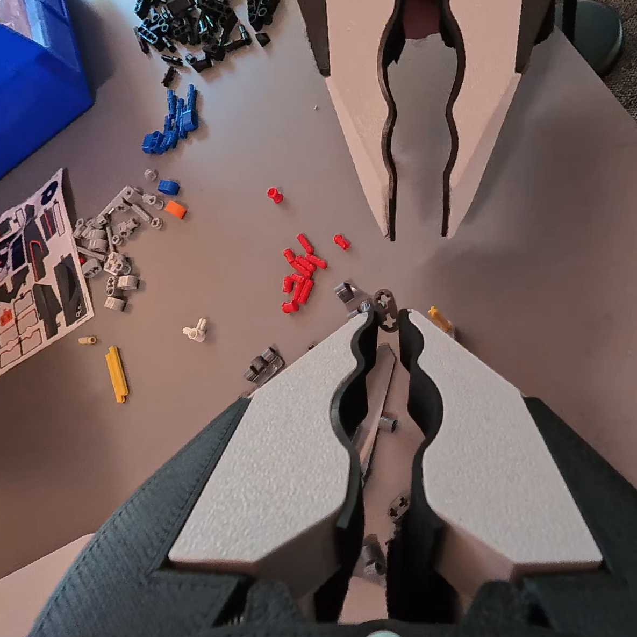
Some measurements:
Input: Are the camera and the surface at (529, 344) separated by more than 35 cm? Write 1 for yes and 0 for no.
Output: 0
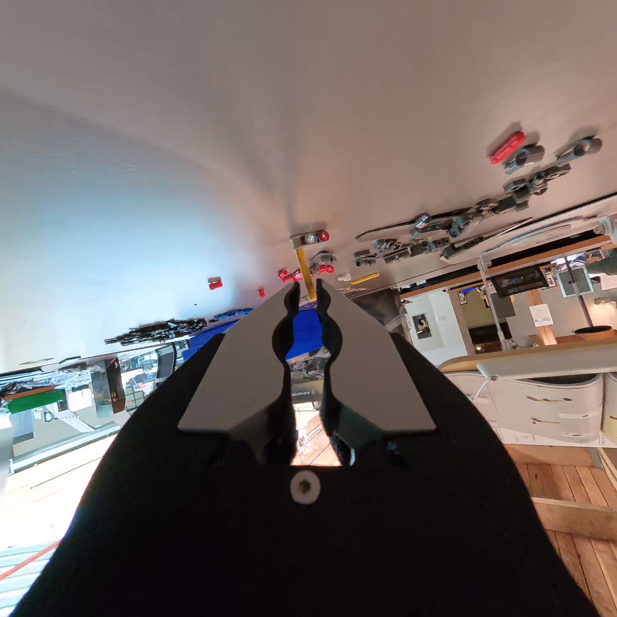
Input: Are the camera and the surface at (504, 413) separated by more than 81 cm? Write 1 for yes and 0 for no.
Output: 0
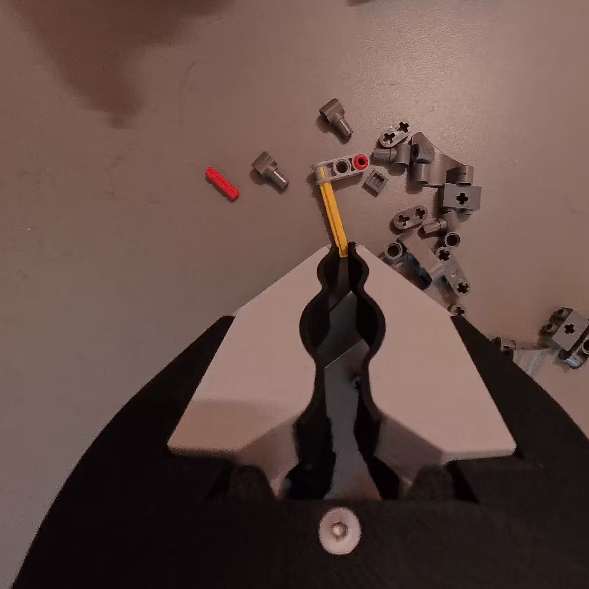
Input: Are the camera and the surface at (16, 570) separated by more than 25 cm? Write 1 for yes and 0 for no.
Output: 0
